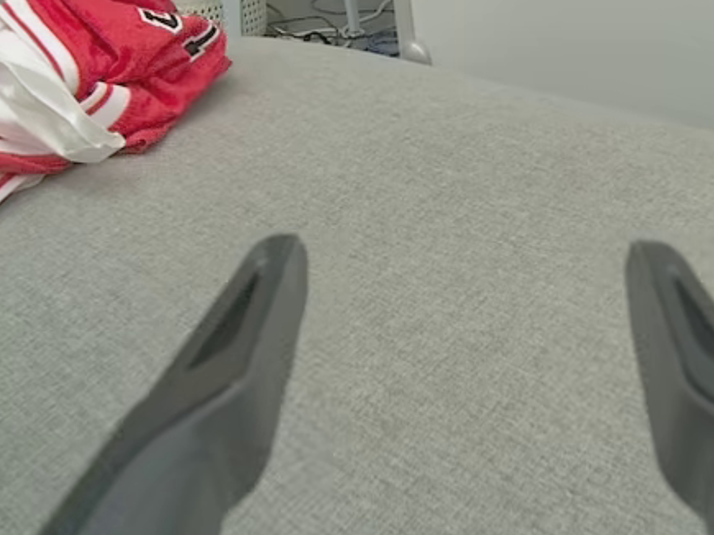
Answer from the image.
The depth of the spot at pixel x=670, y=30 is 62.4 centimetres.
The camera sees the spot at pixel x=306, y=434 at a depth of 26.4 centimetres.
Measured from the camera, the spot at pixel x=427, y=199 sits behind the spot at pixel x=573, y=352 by 9.4 centimetres.
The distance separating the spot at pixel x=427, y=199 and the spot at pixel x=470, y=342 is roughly 10.0 centimetres.
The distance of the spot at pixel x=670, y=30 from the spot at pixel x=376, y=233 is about 41.3 centimetres.
